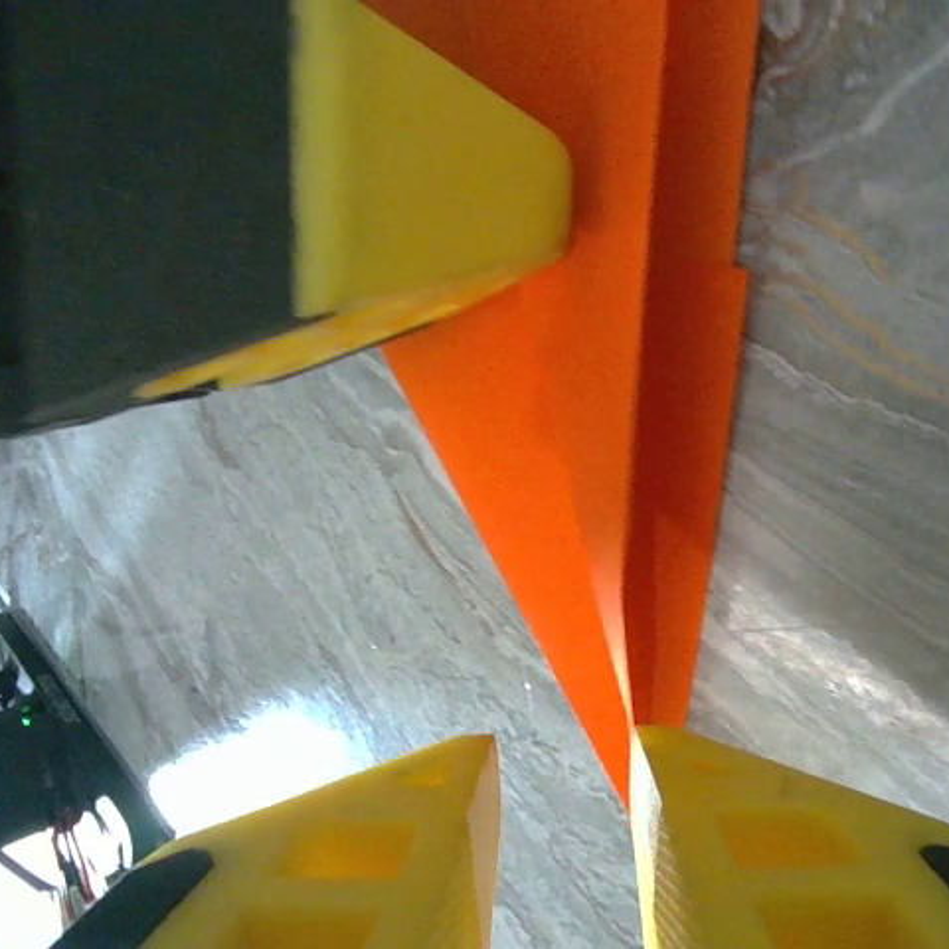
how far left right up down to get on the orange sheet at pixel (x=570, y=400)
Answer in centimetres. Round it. 0 right; 3 up
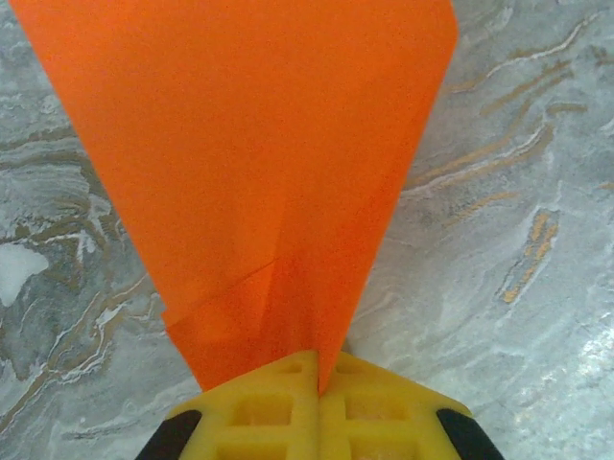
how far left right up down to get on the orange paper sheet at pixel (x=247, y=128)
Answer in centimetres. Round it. 2 left; 5 up
